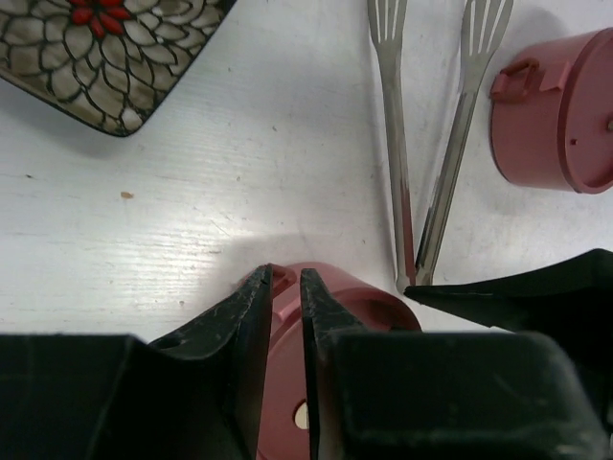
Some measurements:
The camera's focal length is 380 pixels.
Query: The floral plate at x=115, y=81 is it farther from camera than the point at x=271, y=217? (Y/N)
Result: N
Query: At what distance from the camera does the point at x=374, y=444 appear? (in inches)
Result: 1.1 inches
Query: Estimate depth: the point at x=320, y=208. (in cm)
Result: 29.4 centimetres
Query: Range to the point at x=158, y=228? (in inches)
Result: 9.4 inches
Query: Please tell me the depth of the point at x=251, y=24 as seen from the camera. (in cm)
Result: 24.0 centimetres
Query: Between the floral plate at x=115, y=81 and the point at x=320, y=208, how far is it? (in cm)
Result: 16.1 centimetres
